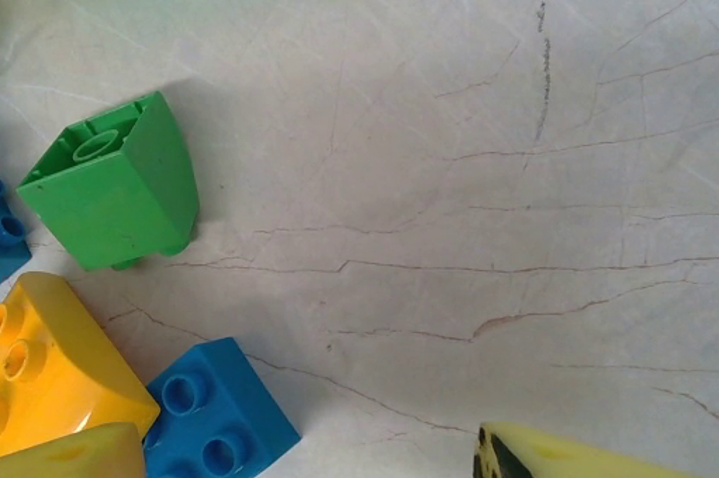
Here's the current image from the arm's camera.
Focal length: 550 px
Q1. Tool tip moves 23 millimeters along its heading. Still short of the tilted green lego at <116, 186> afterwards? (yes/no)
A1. yes

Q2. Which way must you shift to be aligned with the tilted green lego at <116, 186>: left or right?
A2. left

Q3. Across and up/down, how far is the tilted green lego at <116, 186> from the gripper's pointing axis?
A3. left by 44 millimeters, up by 28 millimeters

